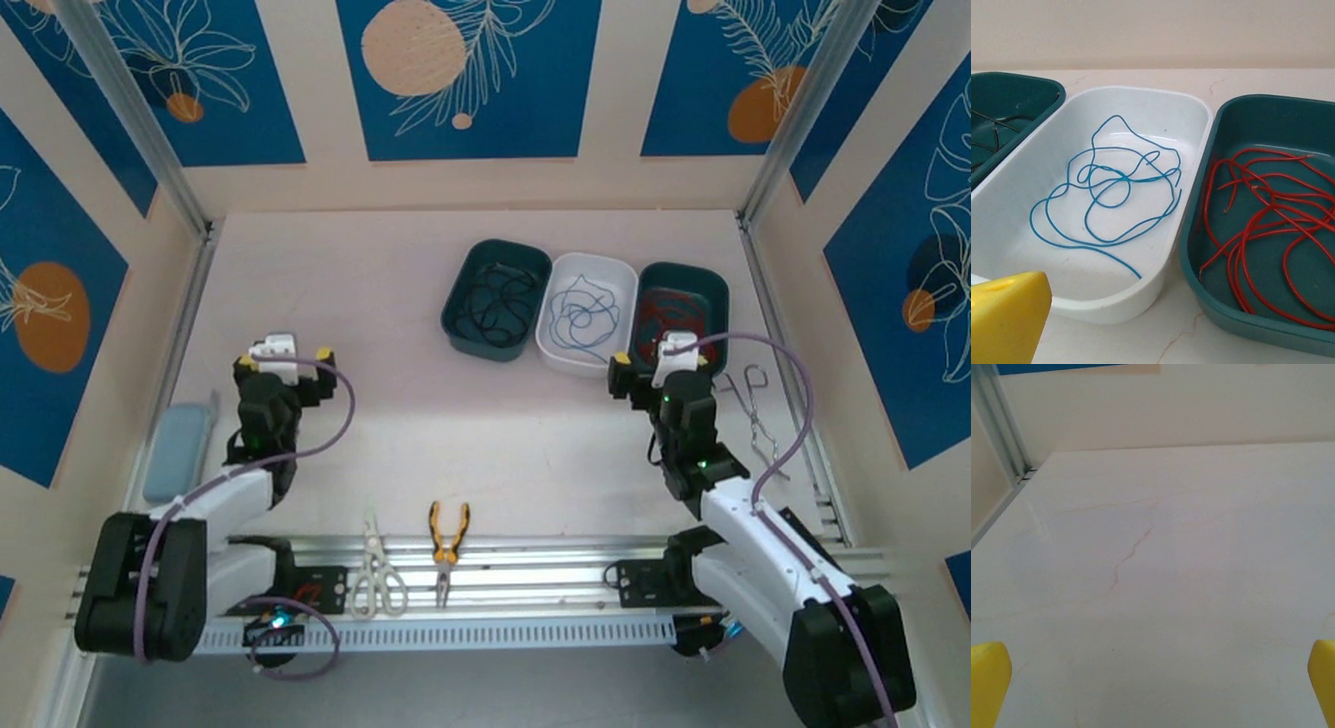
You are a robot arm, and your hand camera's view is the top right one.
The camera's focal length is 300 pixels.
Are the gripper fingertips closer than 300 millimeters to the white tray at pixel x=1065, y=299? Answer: yes
